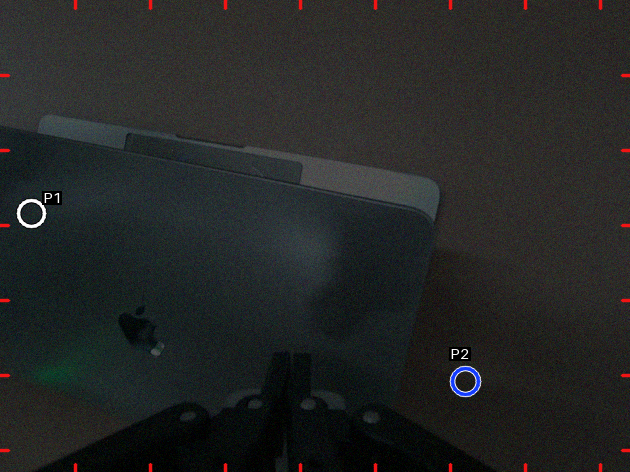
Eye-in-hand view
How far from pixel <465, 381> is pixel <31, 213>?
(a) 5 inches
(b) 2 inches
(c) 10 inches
c
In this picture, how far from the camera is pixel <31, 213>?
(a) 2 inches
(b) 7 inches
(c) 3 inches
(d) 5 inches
b
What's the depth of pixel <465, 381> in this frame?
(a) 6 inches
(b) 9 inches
b
